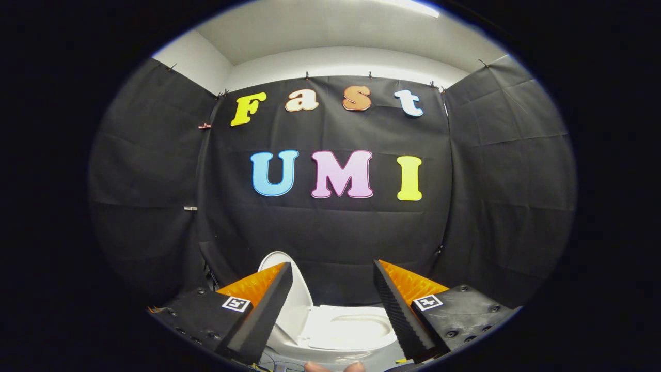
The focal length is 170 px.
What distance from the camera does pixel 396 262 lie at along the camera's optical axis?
1000 mm

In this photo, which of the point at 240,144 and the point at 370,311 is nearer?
the point at 370,311

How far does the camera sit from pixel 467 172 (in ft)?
2.709

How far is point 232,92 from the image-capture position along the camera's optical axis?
104.3cm

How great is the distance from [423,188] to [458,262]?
0.667 meters

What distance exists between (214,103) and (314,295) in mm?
2094

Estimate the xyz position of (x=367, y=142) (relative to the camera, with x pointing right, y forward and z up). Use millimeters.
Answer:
(205, 1011, 336)

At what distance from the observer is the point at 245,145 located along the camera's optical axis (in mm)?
1041

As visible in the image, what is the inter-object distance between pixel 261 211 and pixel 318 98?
1007 mm

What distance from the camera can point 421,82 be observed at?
98.8 cm

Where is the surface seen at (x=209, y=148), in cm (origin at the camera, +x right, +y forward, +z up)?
(-102.2, 102.8, 37.7)

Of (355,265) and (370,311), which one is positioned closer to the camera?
(370,311)

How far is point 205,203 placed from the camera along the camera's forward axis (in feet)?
3.330

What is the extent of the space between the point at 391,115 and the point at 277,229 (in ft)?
3.868

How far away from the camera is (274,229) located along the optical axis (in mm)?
1040

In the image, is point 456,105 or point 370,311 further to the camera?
point 456,105

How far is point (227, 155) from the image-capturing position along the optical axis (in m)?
1.039
